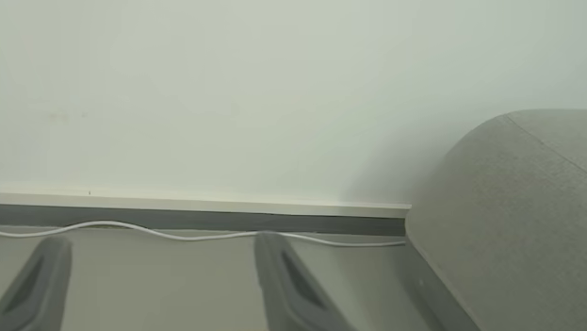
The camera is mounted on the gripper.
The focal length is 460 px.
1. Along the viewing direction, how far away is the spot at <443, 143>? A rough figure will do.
90 centimetres
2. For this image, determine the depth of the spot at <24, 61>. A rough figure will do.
58 centimetres
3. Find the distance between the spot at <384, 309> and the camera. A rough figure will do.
80 centimetres
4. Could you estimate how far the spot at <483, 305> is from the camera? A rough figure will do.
64 centimetres
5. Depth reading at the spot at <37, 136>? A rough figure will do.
65 centimetres
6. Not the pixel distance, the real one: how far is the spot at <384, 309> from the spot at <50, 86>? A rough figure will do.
63 centimetres
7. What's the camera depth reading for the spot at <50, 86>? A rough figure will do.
61 centimetres
